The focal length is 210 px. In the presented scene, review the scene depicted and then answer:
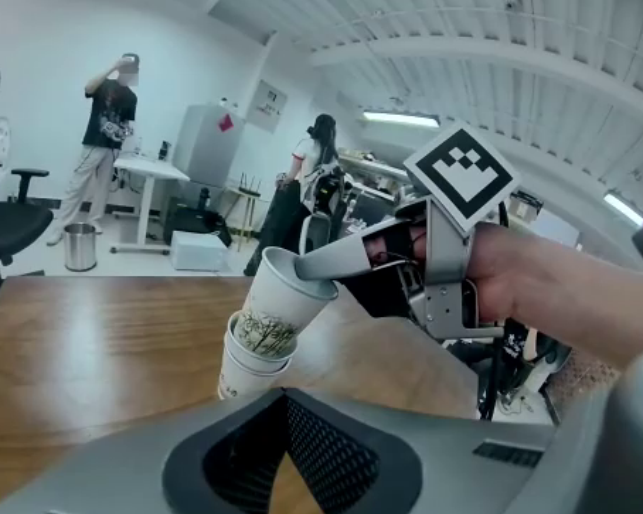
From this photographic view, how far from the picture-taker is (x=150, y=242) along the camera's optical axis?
65.68 inches

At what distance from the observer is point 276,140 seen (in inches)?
109.30

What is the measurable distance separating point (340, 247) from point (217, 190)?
7.999 feet

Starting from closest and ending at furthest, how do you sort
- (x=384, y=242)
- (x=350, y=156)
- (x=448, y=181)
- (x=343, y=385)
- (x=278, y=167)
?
(x=448, y=181)
(x=384, y=242)
(x=343, y=385)
(x=278, y=167)
(x=350, y=156)

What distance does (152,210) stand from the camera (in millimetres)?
2113

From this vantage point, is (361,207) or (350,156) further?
(350,156)

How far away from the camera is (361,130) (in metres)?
4.061

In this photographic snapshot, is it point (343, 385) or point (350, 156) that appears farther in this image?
point (350, 156)

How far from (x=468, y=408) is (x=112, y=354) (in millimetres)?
672

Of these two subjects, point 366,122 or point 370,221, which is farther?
point 366,122

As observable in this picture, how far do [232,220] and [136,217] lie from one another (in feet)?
4.053

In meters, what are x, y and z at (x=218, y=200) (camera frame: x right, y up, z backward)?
(-1.185, 0.691, -2.302)

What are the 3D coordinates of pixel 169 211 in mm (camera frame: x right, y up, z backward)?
(-1464, 478, -1759)

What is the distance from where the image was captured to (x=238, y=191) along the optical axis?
236.3 cm

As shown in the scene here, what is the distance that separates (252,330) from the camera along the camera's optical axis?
0.544ft

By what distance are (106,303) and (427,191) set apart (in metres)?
0.424

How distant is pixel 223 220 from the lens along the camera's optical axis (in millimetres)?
2305

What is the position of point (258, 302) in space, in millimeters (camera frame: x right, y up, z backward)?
(-49, -36, -160)

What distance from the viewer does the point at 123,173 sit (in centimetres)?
172.3

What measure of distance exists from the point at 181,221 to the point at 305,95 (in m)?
2.543

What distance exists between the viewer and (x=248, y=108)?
2286 mm

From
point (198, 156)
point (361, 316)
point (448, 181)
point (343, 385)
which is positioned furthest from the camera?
point (198, 156)

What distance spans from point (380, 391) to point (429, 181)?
0.350 meters
